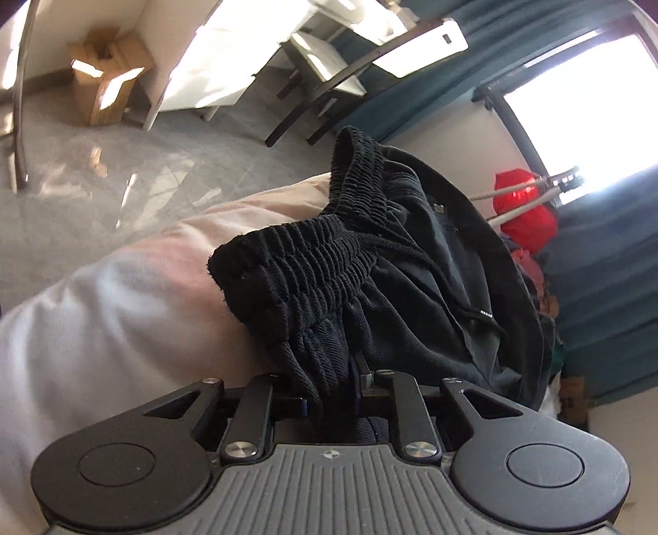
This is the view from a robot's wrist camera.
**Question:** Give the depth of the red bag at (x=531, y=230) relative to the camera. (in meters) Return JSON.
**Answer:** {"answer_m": 1.24}

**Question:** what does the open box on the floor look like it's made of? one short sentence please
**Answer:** it looks like it's made of cardboard.

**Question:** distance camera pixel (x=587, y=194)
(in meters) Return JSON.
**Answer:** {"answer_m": 1.22}

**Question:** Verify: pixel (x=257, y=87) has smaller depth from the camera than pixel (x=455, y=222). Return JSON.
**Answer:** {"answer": false}

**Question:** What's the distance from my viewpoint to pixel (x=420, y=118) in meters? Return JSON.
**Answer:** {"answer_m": 1.52}

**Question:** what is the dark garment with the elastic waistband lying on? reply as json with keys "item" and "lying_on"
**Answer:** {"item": "dark garment with elastic waistband", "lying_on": "bed with pale bedding"}

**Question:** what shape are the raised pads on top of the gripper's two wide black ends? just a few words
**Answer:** round, like flat discs

